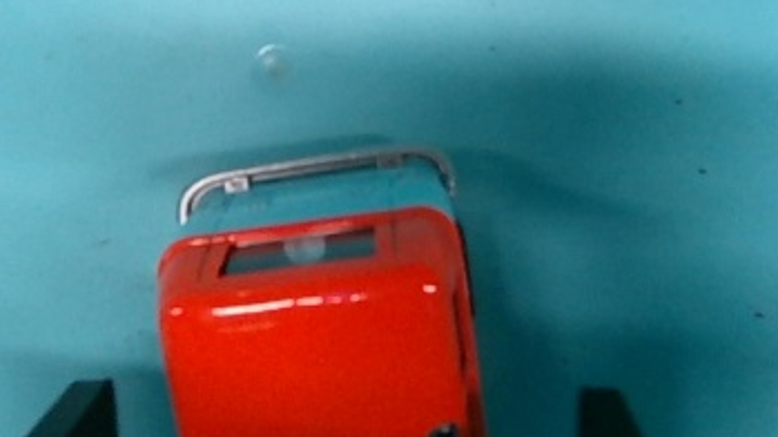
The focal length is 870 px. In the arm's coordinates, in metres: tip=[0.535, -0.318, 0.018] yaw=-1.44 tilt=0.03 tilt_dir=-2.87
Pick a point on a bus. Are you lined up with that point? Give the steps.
Bus: at (328, 420)
Spot straight below the gripper: (354, 415)
Offset right in the image ≈ -0.002 m
Offset up in the image ≈ 0.015 m
Image right, in the arm's axes = (cos(yaw), sin(yaw)) = (cos(-1.44), sin(-1.44)) = (0.130, -0.991)
Image up, in the arm's axes = (-sin(yaw), cos(yaw)) = (0.991, 0.130)
Move = offset right × image right + offset up × image up = -0.002 × (0.130, -0.991) + 0.015 × (0.991, 0.130) = (0.015, 0.004) m
Target = tip + move = (0.535, -0.318) + (0.015, 0.004) = (0.550, -0.314) m
Distance to move = √(0.015² + 0.004²) = 0.016 m
Lined up (within 0.02 m)? 0.016 < 0.02, so yes
